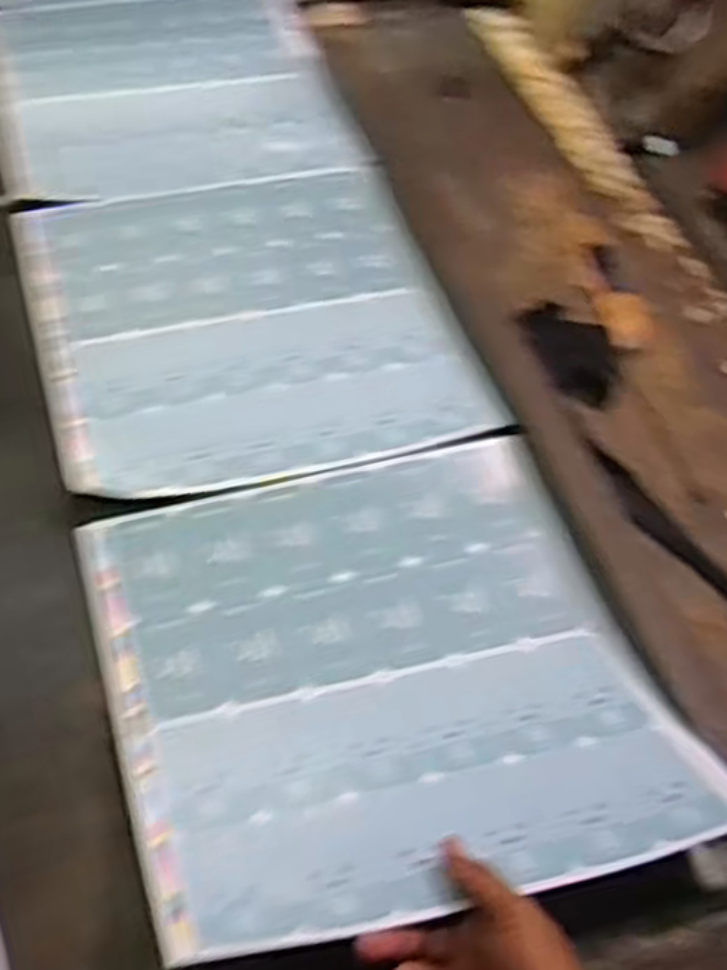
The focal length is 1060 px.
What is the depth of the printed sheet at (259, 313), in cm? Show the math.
Edge pixels: (40, 367), (435, 287)
Real size ≈ 36.6 cm
Size in pixels = sqrt((435 - 40)^2 + (367 - 287)^2) = 403 px
Distance from the camera = focal length * real size / size in pixels = 1060 * 36.6 / 403 = 96.3 cm
